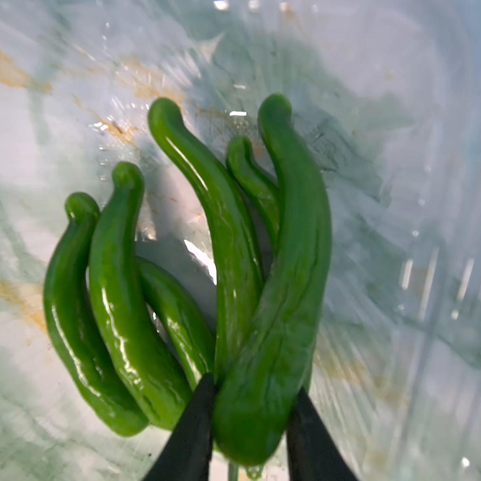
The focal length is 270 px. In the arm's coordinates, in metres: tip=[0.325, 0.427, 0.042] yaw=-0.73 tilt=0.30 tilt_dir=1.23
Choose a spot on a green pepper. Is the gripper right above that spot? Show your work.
Green pepper: pixel (73, 331)
Where the gripper would land: (240, 389)
Gap right in the image ≈ -0.066 m
Gap up in the image ≈ 0.014 m
Image right, in the arm's axes = (cos(yaw), sin(yaw)) = (cos(-0.73), sin(-0.73)) = (0.745, -0.667)
Image up, in the arm's axes = (-sin(yaw), cos(yaw)) = (0.667, 0.745)
Move = gap right × image right + gap up × image up = -0.066 × (0.745, -0.667) + 0.014 × (0.667, 0.745) = (-0.040, 0.054) m
Target = tip + move = (0.325, 0.427) + (-0.040, 0.054) = (0.285, 0.481) m
Distance to move = √((-0.040)² + 0.054²) = 0.067 m
Lined up (within 0.02 m)? 0.067 ≥ 0.02, so no
